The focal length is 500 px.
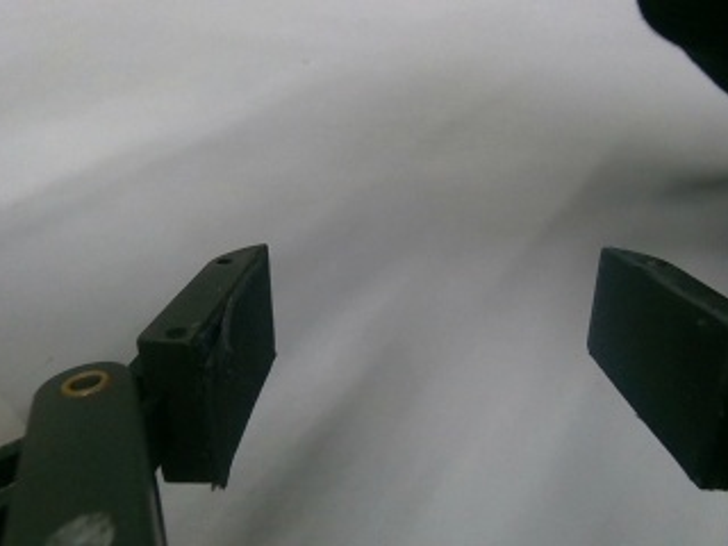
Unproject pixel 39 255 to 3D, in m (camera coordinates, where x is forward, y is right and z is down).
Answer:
(0.170, -0.110, -0.006)

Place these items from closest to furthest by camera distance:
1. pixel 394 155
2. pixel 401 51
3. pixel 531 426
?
pixel 531 426
pixel 394 155
pixel 401 51

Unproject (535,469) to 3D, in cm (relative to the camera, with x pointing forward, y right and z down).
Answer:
(14.8, 5.2, 6.0)

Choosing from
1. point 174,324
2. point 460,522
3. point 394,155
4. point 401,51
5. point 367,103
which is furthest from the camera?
point 401,51

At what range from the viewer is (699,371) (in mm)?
75

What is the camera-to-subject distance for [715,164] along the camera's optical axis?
263 millimetres

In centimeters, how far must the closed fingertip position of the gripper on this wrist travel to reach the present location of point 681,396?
5.3

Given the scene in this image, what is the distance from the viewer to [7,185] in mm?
187

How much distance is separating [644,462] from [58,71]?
11.36 inches

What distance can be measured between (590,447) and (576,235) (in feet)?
0.315

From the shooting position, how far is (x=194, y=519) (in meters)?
0.128

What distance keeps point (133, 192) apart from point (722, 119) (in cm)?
33.2

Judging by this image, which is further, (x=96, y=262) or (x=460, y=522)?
(x=96, y=262)

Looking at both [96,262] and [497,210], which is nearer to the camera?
[96,262]

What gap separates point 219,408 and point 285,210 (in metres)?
0.131

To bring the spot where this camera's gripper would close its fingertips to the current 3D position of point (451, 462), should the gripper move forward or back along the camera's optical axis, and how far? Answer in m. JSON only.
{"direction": "forward", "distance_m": 0.035}

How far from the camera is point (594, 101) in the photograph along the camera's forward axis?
0.289m

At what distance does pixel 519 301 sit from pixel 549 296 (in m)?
0.013

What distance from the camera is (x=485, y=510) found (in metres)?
0.139

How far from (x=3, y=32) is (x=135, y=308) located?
0.182 meters

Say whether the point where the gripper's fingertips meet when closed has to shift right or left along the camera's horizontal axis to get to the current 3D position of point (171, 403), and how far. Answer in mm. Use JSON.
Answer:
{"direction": "left", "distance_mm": 41}

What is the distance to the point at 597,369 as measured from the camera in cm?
17.3

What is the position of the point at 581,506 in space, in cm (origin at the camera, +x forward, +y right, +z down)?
(14.3, 6.4, 6.9)

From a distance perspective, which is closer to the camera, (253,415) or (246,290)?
(246,290)

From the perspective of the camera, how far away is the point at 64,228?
179 millimetres

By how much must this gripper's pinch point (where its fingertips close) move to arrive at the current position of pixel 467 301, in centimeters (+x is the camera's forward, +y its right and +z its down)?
(7.2, 2.5, 0.9)

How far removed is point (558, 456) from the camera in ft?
0.498
